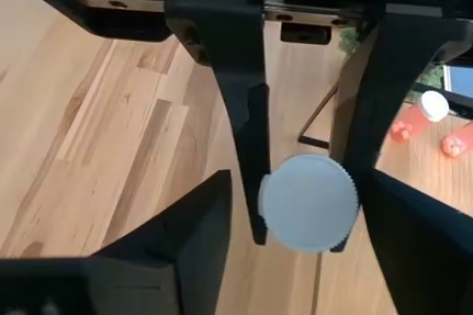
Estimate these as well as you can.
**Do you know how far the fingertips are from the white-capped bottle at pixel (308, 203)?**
0.007 metres.

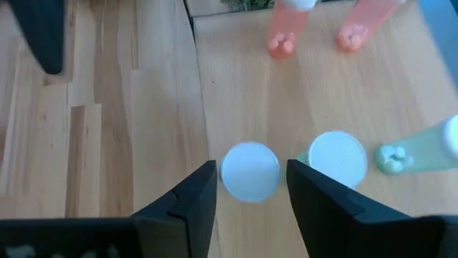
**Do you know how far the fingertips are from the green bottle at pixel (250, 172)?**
0.008 metres.

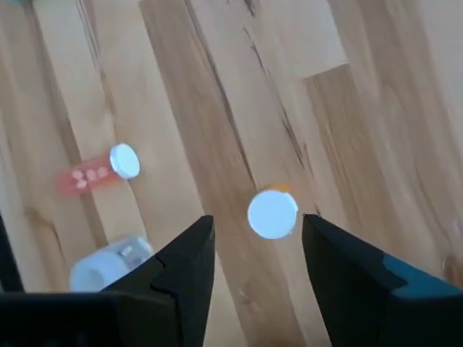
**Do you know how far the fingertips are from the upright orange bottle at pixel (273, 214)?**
0.061 metres.

